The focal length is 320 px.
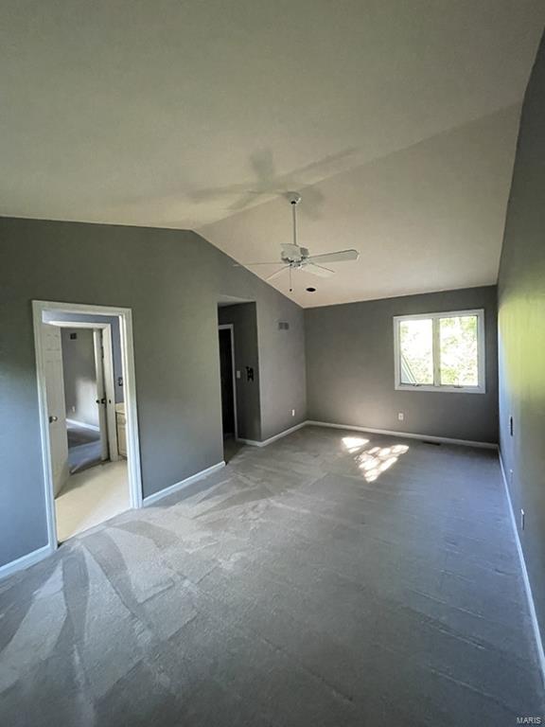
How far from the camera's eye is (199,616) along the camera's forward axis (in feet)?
6.31

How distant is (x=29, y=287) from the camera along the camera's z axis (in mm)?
2473

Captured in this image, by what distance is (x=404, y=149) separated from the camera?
92.2 inches

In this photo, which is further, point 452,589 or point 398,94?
point 452,589

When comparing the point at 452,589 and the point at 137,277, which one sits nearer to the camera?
the point at 452,589

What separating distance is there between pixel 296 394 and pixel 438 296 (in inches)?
118

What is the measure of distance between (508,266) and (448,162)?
1.06m

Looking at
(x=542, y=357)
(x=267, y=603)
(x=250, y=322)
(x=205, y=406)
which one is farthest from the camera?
(x=250, y=322)

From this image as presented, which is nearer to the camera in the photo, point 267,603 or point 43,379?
point 267,603

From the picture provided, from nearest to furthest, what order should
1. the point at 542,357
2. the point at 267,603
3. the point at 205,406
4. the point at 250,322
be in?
the point at 542,357, the point at 267,603, the point at 205,406, the point at 250,322

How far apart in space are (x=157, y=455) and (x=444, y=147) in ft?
12.4

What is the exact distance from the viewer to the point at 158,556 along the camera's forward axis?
2.51m

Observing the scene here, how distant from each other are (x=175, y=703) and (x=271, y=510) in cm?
176

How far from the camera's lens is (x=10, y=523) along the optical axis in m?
2.37

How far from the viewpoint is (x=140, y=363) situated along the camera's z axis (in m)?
3.31

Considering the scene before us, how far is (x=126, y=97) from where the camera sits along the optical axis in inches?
56.1

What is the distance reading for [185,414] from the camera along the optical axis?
12.4ft

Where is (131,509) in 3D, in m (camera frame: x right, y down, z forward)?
(-1.45, 1.51, 3.25)

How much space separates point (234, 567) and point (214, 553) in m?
0.25

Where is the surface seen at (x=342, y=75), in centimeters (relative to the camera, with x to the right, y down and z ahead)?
(33, -137, 150)

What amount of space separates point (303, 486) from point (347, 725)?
2.35 m

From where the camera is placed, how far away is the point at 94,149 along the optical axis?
175 cm

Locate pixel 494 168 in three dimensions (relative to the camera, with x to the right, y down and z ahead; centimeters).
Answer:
(170, -150, 242)
